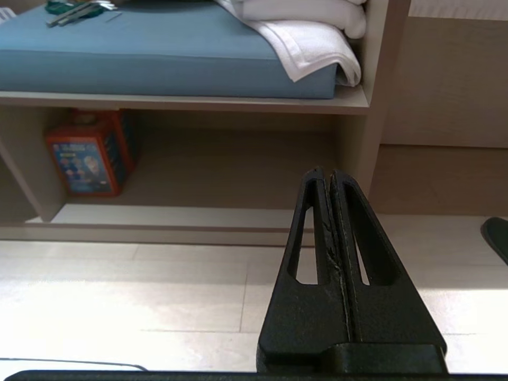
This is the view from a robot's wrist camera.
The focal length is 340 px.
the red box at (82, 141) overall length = 21.9 cm
